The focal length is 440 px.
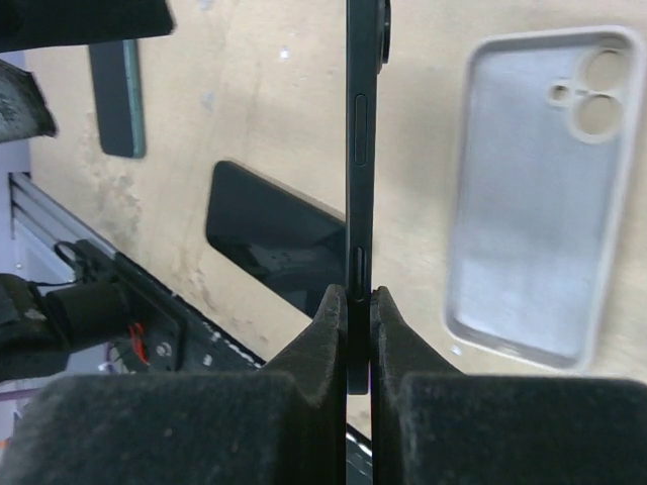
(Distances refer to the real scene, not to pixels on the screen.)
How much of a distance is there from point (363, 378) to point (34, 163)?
0.608 m

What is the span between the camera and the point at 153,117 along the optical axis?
0.392 metres

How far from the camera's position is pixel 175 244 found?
0.405 m

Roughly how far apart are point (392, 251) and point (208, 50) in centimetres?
20.4

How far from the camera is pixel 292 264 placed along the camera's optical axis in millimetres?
302

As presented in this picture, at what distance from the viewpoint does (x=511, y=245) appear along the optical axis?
0.692ft

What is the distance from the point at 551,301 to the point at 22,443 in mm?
215

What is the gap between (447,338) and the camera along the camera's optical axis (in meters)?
0.244

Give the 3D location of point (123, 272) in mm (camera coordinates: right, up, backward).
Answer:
(-203, -31, -467)

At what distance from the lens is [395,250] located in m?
0.256

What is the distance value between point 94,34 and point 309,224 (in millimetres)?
151

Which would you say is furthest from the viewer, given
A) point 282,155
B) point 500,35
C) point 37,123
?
point 282,155

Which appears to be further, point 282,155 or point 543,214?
point 282,155

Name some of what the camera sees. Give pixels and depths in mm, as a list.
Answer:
- empty pale grey phone case [535,193]: 199 mm

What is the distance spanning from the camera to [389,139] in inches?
9.67

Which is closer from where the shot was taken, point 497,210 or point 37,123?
point 37,123

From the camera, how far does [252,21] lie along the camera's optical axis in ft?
0.976

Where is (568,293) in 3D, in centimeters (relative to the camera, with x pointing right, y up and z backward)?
(11.6, -2.4, -19.7)
